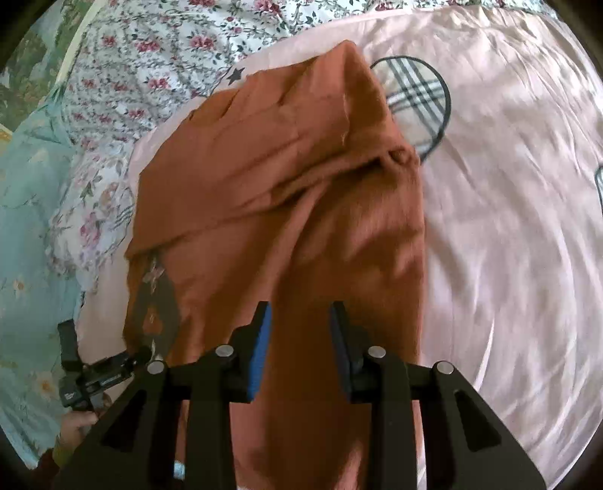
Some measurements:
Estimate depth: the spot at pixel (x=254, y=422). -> Close to 15.2 centimeters.
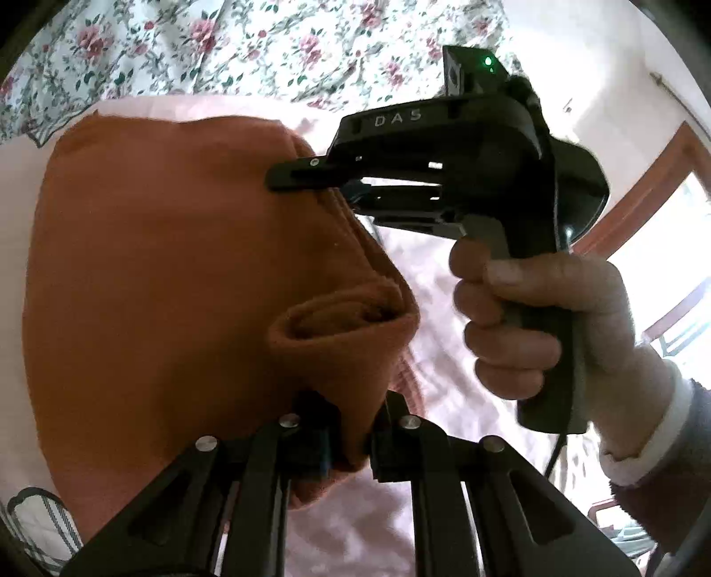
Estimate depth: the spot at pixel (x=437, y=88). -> Close to 36.8 centimeters.
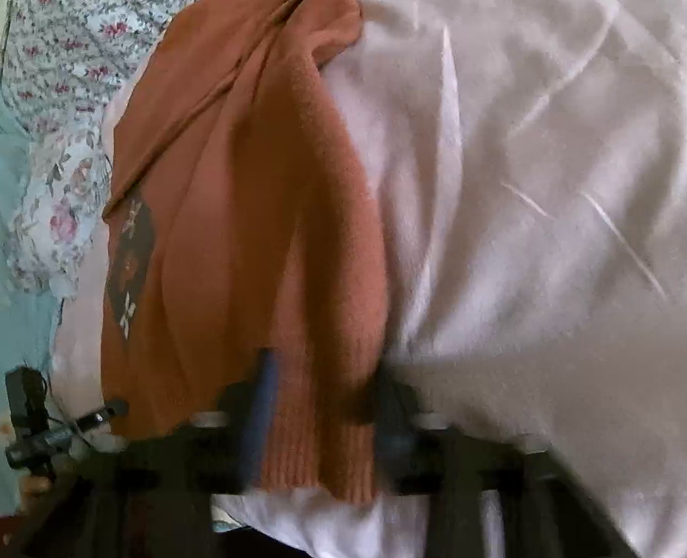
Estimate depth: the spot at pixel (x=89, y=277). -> Close to 47.4 centimeters.
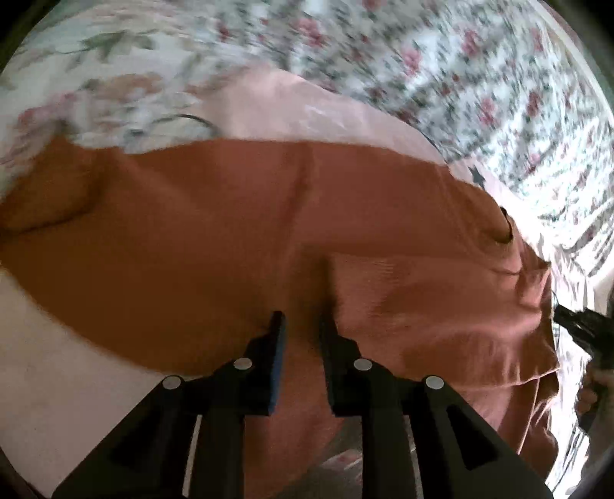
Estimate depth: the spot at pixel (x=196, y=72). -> Close to 20.6 centimeters.
